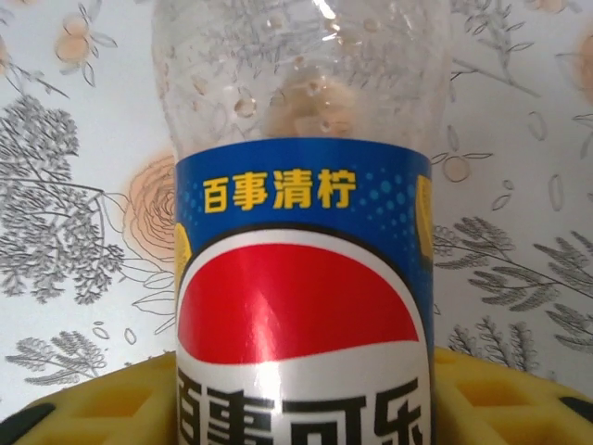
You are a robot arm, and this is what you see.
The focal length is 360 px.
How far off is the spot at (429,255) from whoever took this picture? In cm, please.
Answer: About 6.6 centimeters.
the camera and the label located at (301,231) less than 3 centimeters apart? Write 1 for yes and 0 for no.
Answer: 0
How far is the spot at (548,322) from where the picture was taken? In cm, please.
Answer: 11.7 centimeters.
